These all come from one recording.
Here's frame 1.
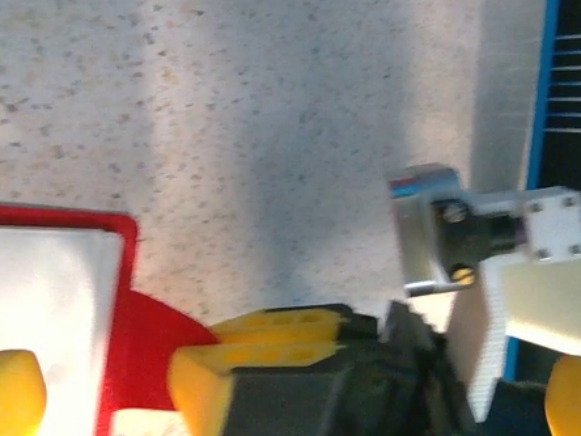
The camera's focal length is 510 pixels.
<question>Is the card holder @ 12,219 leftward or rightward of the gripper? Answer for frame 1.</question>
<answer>Left, as far as I can tell.</answer>
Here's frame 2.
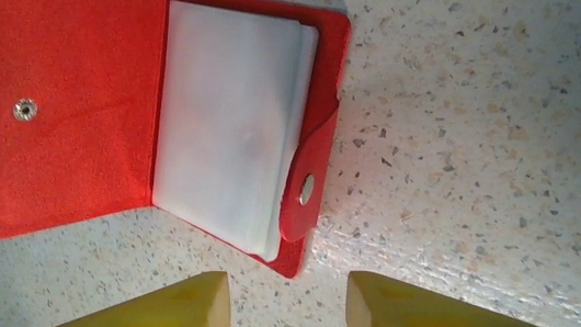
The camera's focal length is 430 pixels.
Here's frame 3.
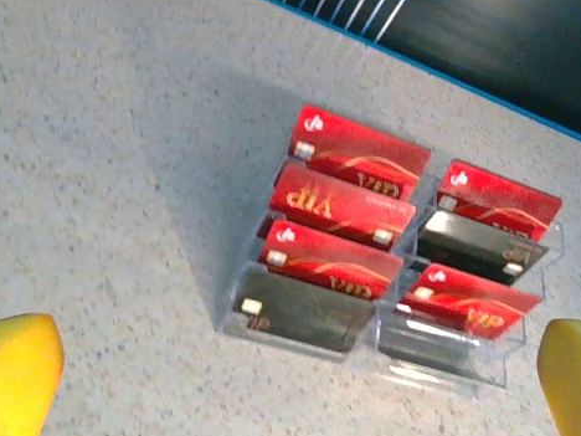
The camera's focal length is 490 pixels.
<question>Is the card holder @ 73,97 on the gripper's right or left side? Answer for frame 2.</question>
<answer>It's left for the card holder @ 73,97.</answer>
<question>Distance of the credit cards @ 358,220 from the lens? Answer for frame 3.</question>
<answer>Around 0.297 meters.</answer>
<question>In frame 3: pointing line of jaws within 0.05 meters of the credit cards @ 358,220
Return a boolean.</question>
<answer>False</answer>
